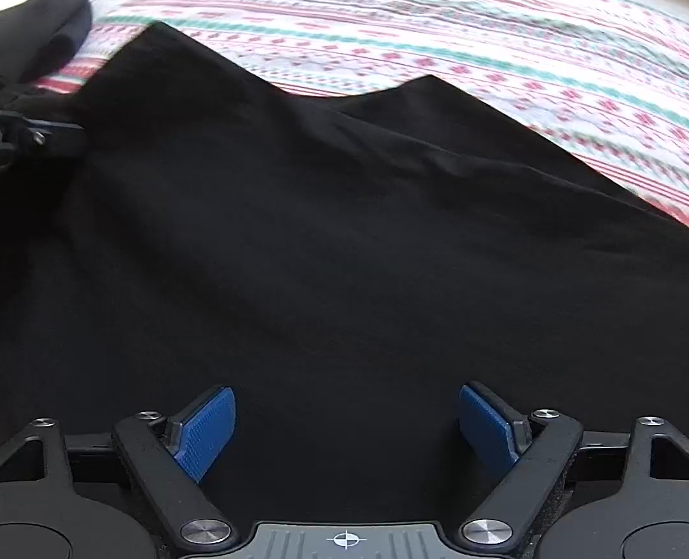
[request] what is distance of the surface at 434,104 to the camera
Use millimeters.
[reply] ~269 millimeters.
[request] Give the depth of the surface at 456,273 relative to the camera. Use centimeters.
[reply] ~17.5 centimeters.
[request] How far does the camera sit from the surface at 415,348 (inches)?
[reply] ~6.3 inches.
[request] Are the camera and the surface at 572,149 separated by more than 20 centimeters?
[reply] Yes.
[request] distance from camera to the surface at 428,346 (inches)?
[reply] ~6.3 inches.
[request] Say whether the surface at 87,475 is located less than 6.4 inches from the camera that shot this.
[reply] Yes.
